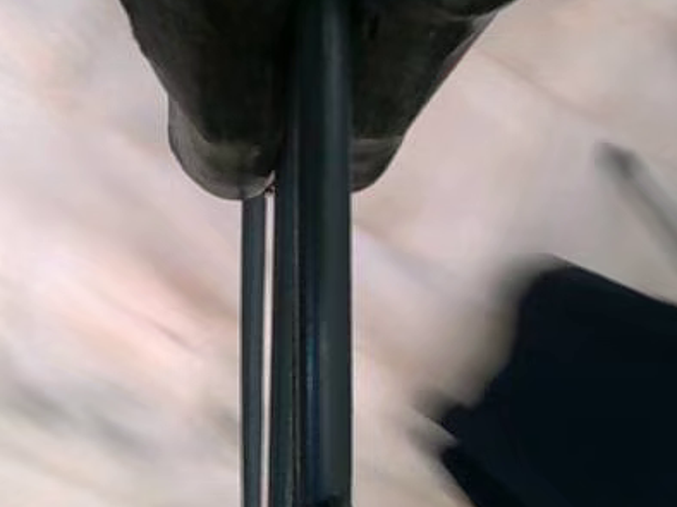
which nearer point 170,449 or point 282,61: point 282,61
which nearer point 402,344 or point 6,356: point 6,356
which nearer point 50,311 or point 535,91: point 50,311
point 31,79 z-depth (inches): 24.9
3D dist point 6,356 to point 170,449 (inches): 9.3
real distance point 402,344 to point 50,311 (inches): 18.1
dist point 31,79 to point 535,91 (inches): 23.5
